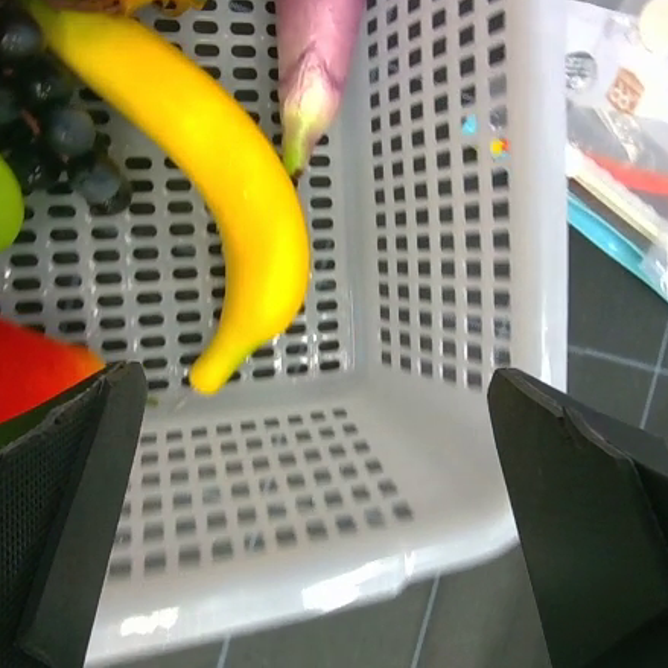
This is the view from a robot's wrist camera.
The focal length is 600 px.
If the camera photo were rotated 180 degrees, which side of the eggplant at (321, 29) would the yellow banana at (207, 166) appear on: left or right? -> right
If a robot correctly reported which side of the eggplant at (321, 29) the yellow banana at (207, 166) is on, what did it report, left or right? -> left
